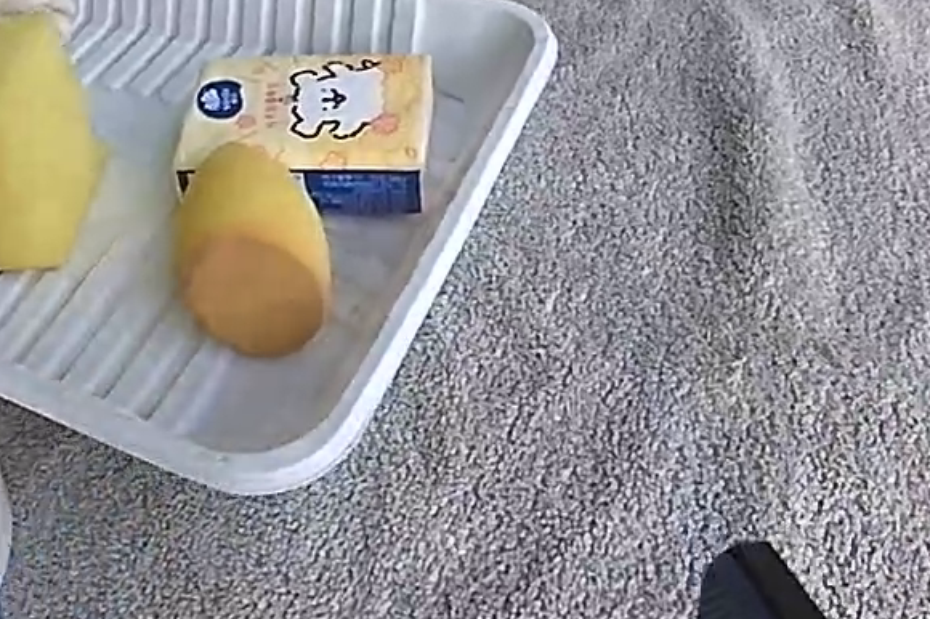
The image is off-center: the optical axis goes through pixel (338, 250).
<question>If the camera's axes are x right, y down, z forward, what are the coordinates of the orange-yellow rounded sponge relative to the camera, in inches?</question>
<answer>[-0.9, -0.4, 9.8]</answer>
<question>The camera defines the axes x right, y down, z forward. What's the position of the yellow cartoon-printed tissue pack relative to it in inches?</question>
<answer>[-0.2, -1.8, 11.3]</answer>
